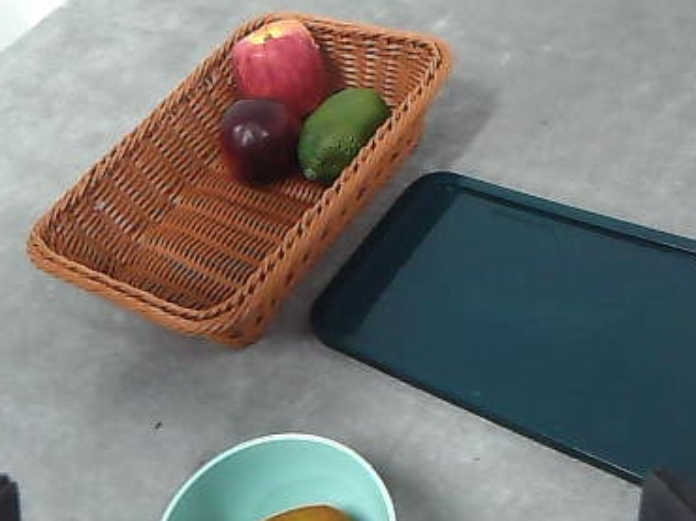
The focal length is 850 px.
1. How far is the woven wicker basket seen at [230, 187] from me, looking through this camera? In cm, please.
Around 63.5 cm.
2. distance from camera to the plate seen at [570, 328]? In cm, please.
Maybe 49.5 cm.
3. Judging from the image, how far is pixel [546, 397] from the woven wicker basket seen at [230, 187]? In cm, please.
Best guess: 29.0 cm.
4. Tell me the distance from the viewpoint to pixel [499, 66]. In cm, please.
Its depth is about 68.0 cm.
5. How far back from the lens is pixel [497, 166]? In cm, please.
Around 60.5 cm.
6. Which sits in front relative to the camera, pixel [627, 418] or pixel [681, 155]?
Pixel [627, 418], it seems.
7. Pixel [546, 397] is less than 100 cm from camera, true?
yes
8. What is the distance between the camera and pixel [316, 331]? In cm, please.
53.4 cm, roughly.
